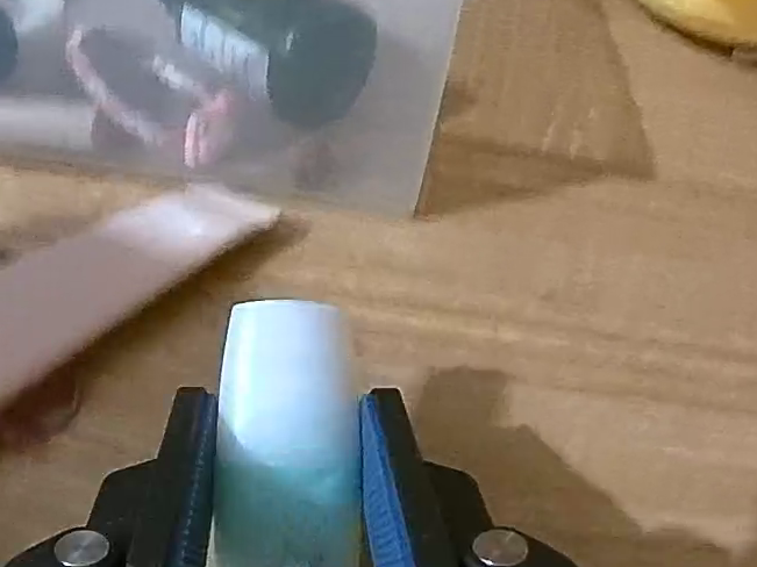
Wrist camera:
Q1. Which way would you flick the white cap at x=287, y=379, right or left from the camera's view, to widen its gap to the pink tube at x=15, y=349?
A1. Right

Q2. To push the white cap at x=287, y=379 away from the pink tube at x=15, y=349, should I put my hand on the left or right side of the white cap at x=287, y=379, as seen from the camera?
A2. Left

